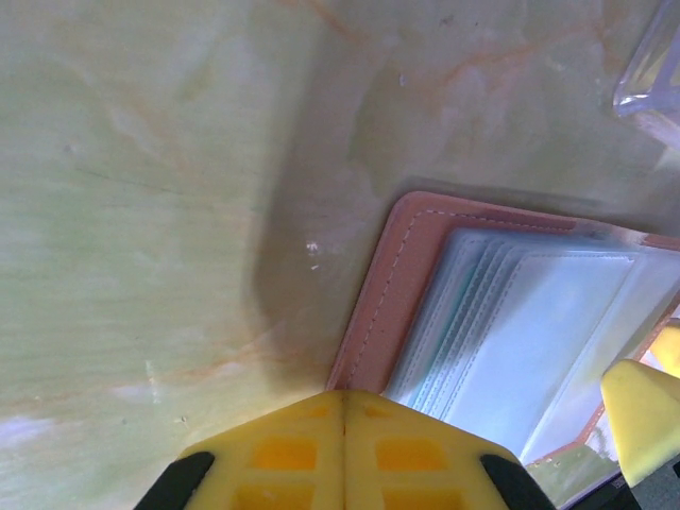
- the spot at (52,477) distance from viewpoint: 2.6 inches
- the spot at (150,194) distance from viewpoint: 2.1 inches
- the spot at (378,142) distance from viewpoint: 2.7 inches
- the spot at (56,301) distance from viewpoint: 2.1 inches
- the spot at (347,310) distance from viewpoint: 3.3 inches
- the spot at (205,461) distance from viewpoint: 2.5 inches
